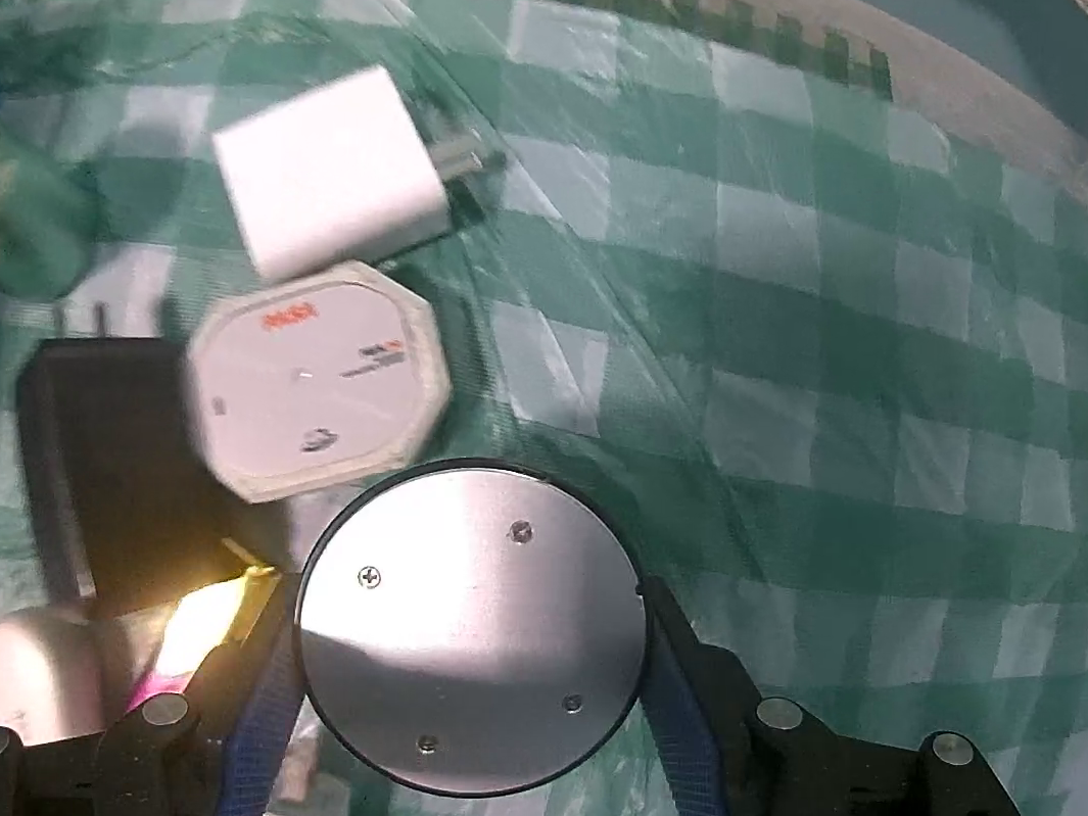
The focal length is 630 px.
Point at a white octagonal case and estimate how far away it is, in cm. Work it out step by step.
Pixel: (320, 384)
Edge pixels: (288, 282), (342, 483)
Size in pixels = sqrt((342 - 288)**2 + (483 - 282)**2) = 208 px
Real size ~ 5.1 cm
Depth = focal length * real size / size in pixels = 630 * 5.1 / 208 = 15.4 cm
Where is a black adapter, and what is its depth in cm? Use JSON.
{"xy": [121, 466], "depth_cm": 12.5}
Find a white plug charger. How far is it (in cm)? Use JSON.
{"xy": [335, 180], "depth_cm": 14.4}
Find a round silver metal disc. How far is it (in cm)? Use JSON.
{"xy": [473, 588], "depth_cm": 9.7}
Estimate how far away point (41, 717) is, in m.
0.13
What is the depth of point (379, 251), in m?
0.16
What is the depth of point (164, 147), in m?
0.17
